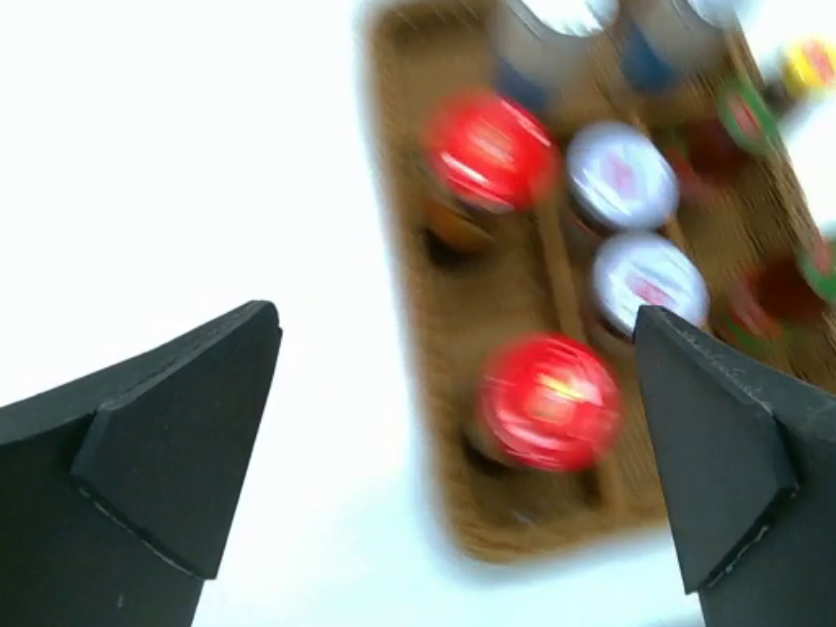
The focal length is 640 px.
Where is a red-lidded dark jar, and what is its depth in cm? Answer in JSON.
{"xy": [547, 404], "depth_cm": 30.0}
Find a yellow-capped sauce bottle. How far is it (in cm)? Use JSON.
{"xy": [799, 284], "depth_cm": 36.5}
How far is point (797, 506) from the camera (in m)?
0.073
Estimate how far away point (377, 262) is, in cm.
46.4
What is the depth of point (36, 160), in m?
0.450
